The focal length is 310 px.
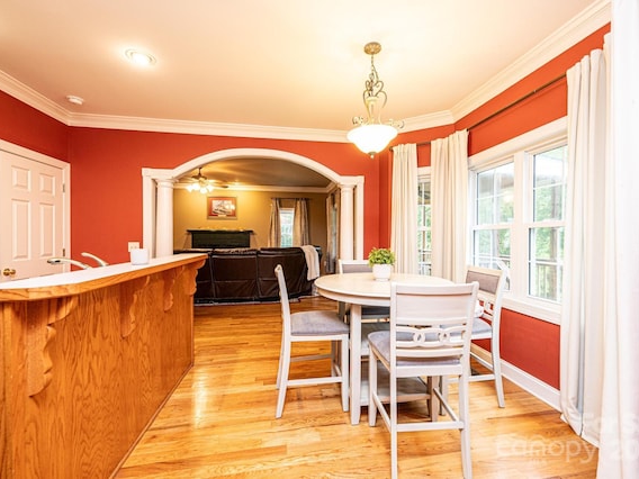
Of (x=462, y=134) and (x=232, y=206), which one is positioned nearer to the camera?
(x=462, y=134)

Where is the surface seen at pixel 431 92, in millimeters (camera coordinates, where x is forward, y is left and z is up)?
(2903, -1090, 1420)

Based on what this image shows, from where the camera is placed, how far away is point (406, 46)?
217 cm

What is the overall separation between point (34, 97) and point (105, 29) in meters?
1.62

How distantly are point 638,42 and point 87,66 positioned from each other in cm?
349

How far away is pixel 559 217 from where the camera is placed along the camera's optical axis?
2.16 m

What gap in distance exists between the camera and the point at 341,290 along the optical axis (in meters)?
1.86

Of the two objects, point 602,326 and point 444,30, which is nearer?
point 602,326

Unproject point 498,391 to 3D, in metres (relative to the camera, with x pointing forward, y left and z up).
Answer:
(2.03, -1.23, -1.04)

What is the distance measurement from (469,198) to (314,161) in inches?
78.7

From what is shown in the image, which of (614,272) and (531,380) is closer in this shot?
(614,272)

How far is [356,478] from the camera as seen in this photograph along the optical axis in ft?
4.81

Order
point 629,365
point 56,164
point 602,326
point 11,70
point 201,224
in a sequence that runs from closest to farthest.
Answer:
1. point 629,365
2. point 602,326
3. point 11,70
4. point 56,164
5. point 201,224

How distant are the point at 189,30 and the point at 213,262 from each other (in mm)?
3745

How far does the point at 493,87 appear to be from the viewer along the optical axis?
105 inches

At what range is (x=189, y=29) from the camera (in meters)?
2.09

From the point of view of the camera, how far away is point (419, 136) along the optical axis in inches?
143

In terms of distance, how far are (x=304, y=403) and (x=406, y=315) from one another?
1186 millimetres

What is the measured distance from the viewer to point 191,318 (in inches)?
113

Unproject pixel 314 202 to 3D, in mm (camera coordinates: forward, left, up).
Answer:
(9271, 129, 1104)

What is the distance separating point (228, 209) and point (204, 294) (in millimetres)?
4170

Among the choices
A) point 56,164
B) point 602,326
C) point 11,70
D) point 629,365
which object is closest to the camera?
point 629,365

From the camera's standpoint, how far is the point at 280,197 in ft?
30.0
